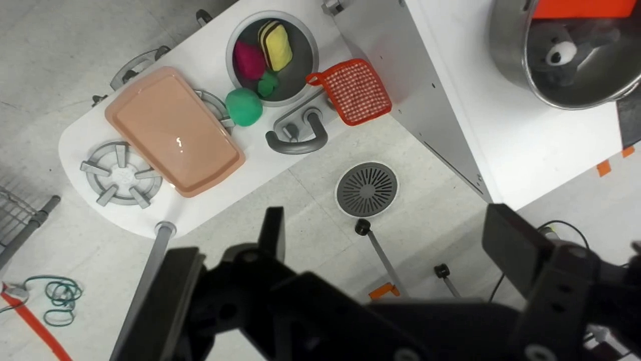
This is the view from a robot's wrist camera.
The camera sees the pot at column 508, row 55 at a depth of 27.6 centimeters.
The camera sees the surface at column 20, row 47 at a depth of 99.9 centimeters.
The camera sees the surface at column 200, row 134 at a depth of 67.0 centimeters.
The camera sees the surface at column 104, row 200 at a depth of 70.9 centimeters.
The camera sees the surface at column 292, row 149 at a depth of 56.3 centimeters.
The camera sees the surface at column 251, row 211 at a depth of 132.8 centimeters.
